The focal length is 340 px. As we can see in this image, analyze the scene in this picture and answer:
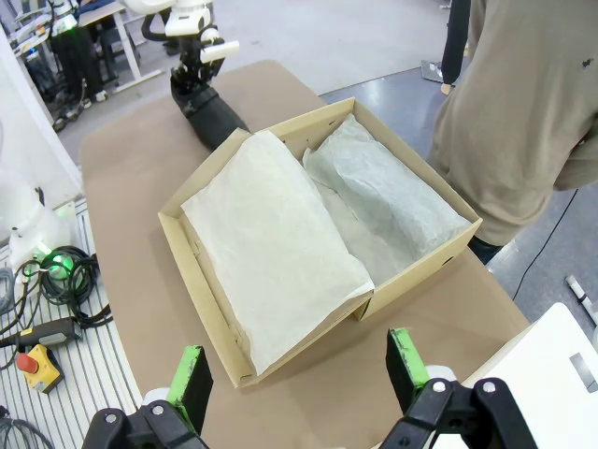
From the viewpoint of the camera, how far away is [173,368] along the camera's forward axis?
0.48 meters

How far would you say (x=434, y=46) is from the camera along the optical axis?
216.4 cm

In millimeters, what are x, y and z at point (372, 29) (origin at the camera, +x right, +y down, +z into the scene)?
(640, -1679, 2391)

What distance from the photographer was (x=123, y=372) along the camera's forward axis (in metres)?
0.54

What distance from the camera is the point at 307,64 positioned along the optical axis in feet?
7.16

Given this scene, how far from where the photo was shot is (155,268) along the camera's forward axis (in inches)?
22.89

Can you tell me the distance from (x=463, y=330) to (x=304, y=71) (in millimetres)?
2112

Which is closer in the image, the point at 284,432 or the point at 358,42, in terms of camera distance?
the point at 284,432

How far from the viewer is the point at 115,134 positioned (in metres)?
0.84

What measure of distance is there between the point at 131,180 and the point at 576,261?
5.917 feet

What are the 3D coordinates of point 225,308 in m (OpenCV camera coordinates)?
(-0.108, 0.115, 0.523)

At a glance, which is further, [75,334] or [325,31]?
[325,31]

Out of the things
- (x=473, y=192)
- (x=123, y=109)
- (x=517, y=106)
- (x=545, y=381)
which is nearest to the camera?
(x=545, y=381)

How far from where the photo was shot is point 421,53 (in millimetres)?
2119

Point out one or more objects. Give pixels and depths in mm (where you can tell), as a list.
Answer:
- tan box (420, 267)
- shoe (213, 116): 626 mm

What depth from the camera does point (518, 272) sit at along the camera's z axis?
1263 millimetres

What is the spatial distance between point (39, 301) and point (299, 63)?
2.19 meters

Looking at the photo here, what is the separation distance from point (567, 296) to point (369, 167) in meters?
1.32
